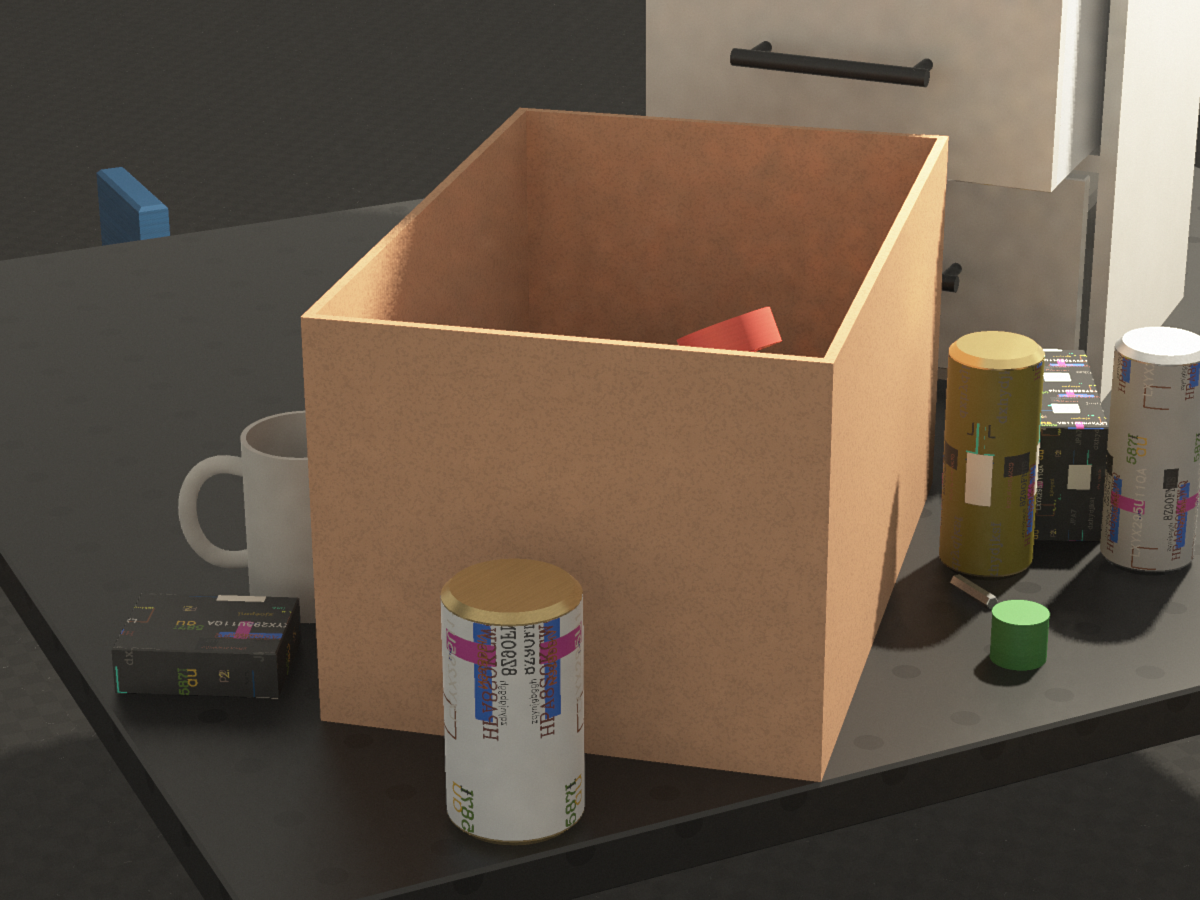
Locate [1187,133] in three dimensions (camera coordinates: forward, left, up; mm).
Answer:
(1923, -410, 221)

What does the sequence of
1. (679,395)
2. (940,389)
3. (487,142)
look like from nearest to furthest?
1. (679,395)
2. (487,142)
3. (940,389)

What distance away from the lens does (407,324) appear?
1.32 meters

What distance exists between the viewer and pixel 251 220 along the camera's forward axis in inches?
161.85

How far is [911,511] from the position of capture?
160.2 centimetres

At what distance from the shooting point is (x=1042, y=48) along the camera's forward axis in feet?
5.39

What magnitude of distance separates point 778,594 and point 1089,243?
56.5 cm

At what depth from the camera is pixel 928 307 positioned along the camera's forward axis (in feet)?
5.21

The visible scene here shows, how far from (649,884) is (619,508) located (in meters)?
1.13

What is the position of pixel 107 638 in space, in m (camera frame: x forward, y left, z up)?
(1.500, 0.268, -0.103)

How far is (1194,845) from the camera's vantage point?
244.8cm

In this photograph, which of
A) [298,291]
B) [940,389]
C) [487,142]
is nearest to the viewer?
[487,142]

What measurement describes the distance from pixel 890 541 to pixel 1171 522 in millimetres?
164

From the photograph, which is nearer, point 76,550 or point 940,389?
point 76,550

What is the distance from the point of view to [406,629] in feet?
4.52

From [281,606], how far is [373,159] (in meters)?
2.98

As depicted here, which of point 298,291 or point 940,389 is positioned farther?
point 298,291

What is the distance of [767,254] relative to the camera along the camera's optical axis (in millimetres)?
1656

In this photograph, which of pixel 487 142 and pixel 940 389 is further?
pixel 940 389

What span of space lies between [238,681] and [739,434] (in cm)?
31.6

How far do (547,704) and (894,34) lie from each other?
588 millimetres

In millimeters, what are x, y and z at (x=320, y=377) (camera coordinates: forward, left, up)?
(1337, 136, 35)

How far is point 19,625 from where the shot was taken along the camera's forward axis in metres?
2.86
